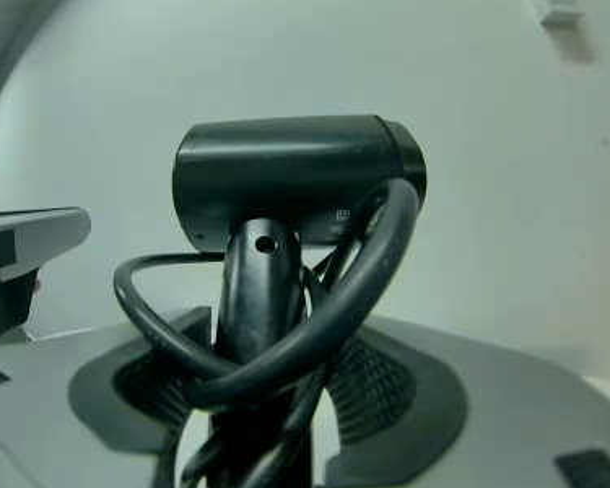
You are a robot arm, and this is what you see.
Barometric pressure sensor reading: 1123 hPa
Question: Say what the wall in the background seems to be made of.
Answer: It seems to be smooth, painted plaster or drywall.

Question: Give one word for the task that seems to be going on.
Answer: Grasping

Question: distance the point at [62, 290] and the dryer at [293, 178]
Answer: 1287 millimeters

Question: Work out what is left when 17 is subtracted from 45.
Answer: Subtracting 17 from 45 leaves 28.

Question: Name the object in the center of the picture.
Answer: A black hair dryer

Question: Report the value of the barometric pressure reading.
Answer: 1123 hPa

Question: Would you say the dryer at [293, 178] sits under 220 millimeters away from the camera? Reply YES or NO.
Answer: YES

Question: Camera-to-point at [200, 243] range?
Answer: 115 millimeters

